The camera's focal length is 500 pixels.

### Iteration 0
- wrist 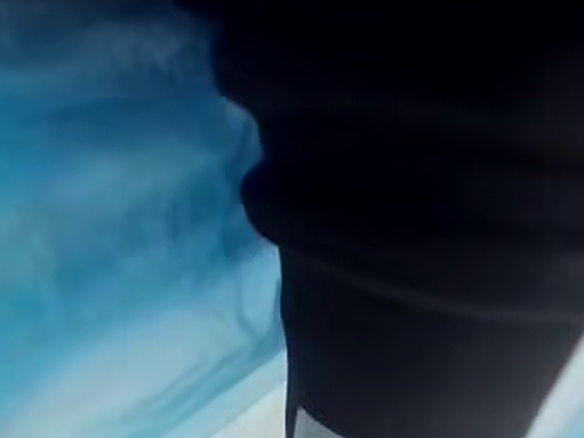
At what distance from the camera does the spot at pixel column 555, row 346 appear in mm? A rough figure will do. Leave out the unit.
70
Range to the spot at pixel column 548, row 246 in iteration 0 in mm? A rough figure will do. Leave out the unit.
64
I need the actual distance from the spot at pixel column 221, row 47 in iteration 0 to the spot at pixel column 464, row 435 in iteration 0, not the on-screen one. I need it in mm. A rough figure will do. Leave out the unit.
62

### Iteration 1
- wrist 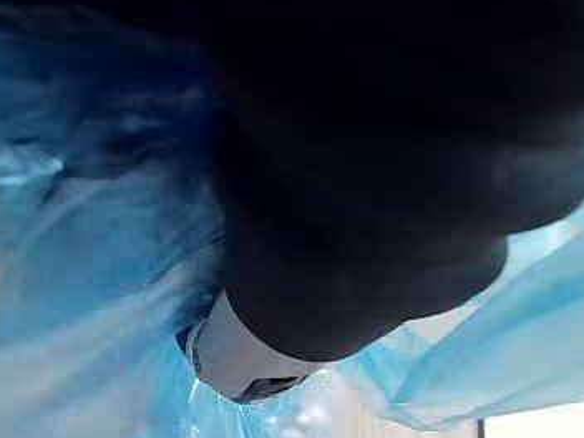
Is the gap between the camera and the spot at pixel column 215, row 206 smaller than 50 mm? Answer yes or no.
No.
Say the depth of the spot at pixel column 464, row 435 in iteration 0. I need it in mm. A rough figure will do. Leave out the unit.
71
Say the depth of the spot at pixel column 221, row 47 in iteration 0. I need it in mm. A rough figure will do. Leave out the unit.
68
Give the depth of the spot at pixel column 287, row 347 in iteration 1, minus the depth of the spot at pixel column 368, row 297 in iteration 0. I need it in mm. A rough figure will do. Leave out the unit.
22
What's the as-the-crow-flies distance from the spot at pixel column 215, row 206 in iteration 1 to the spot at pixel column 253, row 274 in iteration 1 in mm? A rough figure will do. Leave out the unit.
29
